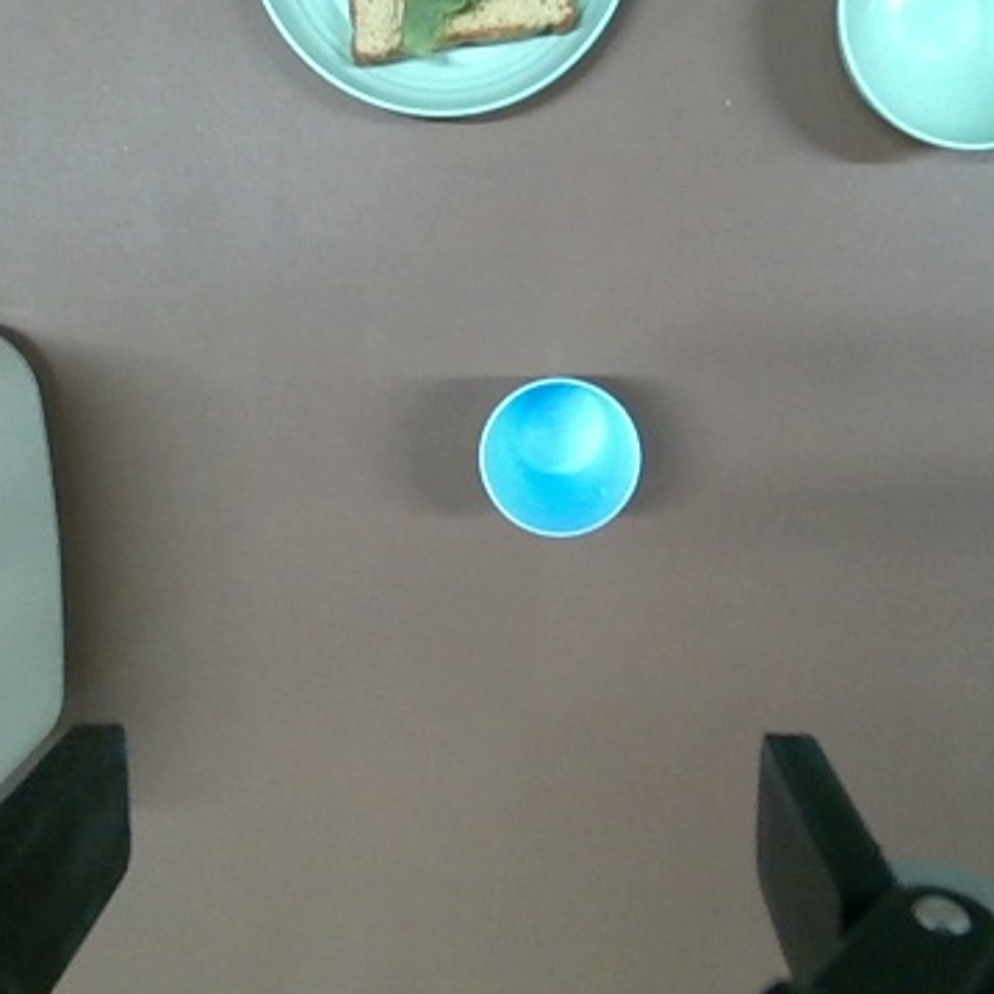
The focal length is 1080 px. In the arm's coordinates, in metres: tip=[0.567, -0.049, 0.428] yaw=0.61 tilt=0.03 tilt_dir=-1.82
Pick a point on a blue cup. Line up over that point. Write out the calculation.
Blue cup: at (555, 444)
Going straight down, the gripper lands at: (509, 419)
Error right in the image ≈ 0.025 m
Error up in the image ≈ -0.015 m
Image right, in the arm's axes = (cos(yaw), sin(yaw)) = (cos(0.61), sin(0.61)) = (0.820, 0.573)
Image up, in the arm's axes = (-sin(yaw), cos(yaw)) = (-0.573, 0.820)
Move = error right × image right + error up × image up = 0.025 × (0.820, 0.573) + (-0.015) × (-0.573, 0.820) = (0.029, 0.002) m
New position = tip + move = (0.567, -0.049) + (0.029, 0.002) = (0.596, -0.047) m
Length of the move = √(0.029² + 0.002²) = 0.029 m
Lined up before the move (within 0.02 m)? 0.029 ≥ 0.02, so no
